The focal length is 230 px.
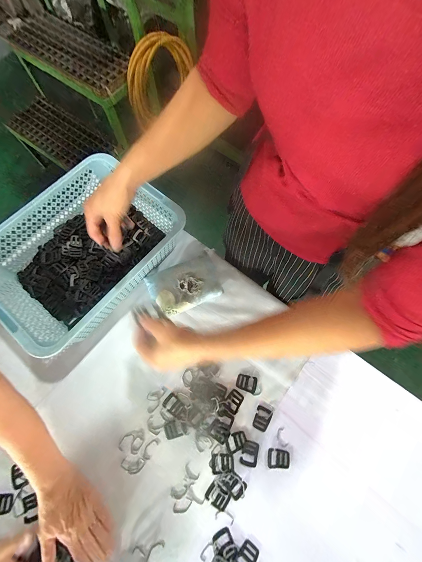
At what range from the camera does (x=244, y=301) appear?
0.557m

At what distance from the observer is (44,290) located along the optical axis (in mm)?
545

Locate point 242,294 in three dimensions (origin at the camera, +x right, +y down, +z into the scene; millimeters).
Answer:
(75, 32, 561)

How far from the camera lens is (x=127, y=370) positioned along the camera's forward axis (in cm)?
51.2

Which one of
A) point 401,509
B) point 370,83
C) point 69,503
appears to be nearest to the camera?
point 370,83

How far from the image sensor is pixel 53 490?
399 mm

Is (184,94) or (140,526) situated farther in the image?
(140,526)

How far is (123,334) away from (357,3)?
57.2 centimetres

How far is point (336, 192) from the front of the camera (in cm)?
24.9

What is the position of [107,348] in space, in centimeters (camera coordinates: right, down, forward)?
(-23.1, 15.0, 52.5)

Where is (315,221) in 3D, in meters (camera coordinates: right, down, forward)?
(0.151, -0.086, 0.338)

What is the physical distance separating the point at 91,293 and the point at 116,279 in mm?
63

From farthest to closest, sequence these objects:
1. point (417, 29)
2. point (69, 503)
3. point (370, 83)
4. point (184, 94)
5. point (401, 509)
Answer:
point (401, 509) > point (69, 503) > point (184, 94) > point (370, 83) > point (417, 29)

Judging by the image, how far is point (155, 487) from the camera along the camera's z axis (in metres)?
0.442

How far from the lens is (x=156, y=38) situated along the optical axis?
909 mm

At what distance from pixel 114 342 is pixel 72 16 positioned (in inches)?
76.62

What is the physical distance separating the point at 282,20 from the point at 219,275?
1.449ft

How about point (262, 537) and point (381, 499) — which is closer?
point (262, 537)

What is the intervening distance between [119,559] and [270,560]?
0.263 m

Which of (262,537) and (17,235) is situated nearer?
(262,537)

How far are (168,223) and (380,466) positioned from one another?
2.314 feet

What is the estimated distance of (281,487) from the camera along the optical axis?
44.2 cm

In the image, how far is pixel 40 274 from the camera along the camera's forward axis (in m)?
0.553
